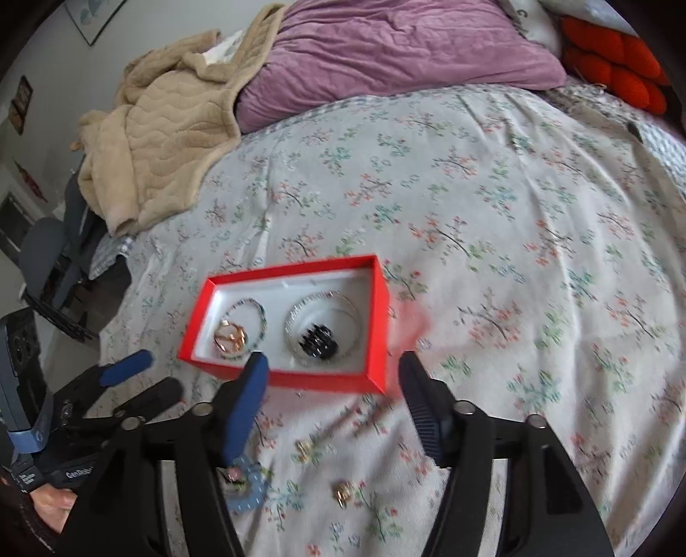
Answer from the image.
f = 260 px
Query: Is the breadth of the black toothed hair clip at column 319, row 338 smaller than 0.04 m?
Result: yes
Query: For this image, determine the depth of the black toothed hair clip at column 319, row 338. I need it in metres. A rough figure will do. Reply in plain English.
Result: It's 0.18 m away.
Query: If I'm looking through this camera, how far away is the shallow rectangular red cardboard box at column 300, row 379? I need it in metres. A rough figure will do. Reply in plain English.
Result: I'd say 0.18 m.
